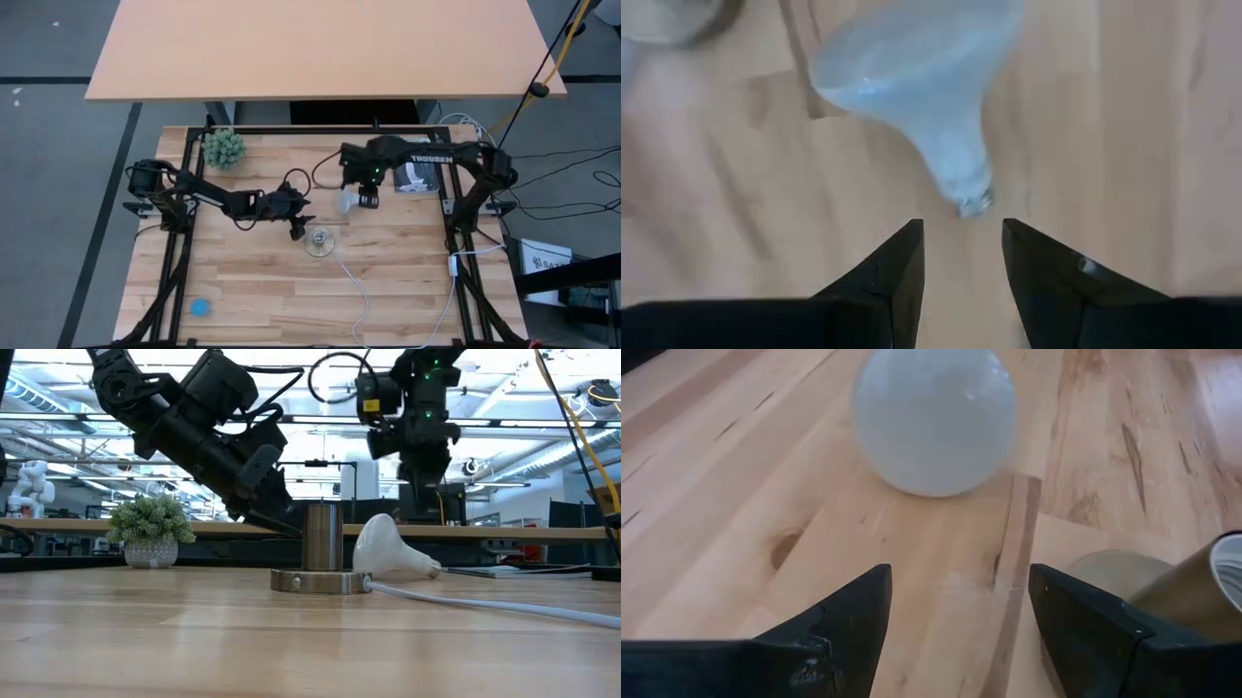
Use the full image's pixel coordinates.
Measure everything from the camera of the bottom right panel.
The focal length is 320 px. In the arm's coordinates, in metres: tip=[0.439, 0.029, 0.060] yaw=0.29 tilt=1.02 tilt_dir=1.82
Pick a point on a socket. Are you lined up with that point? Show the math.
Socket: at (1194, 591)
Where the gripper would land, going straight down: (945, 640)
Error right in the image: about 0.076 m
Error up in the image: about -0.006 m (measured parallel to the ground, though from here the point appears above the landing spot)
Image right, in the arm's axes = (cos(yaw), sin(yaw)) = (cos(0.29), sin(0.29)) = (0.958, 0.286)
Image up, in the arm's axes = (-sin(yaw), cos(yaw)) = (-0.286, 0.958)
Move = error right * image right + error up * image up = 0.076 * (0.958, 0.286) + (-0.006) * (-0.286, 0.958) = (0.075, 0.016) m
New position = tip + move = (0.439, 0.029) + (0.075, 0.016) = (0.514, 0.045) m
Length of the move = sqrt(0.075^2 + 0.016^2) = 0.077 m
Lined up (within 0.02 m)? 0.077 >= 0.02, so no
